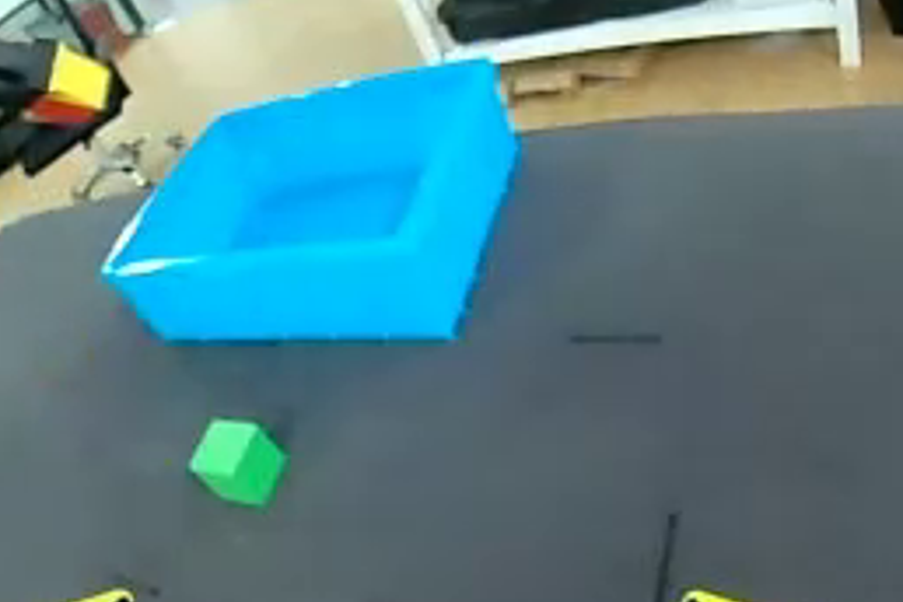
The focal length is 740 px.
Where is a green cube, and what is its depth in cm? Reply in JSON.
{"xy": [236, 460], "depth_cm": 34.7}
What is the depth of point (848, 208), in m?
0.337
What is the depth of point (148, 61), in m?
3.529
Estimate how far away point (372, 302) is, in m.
0.377
